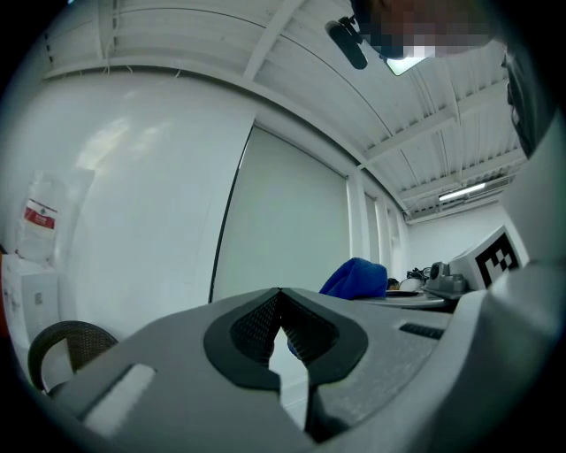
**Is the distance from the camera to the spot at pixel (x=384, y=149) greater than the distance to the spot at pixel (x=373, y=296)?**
Yes

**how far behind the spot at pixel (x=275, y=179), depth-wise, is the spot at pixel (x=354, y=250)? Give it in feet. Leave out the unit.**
1.4

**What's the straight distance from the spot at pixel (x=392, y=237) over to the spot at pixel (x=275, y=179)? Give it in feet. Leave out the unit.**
11.0

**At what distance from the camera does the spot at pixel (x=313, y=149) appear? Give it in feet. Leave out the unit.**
6.0

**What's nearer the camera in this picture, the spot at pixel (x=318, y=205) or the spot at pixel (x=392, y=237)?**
spot at pixel (x=318, y=205)

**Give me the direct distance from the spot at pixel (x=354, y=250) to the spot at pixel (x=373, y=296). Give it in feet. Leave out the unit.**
6.6

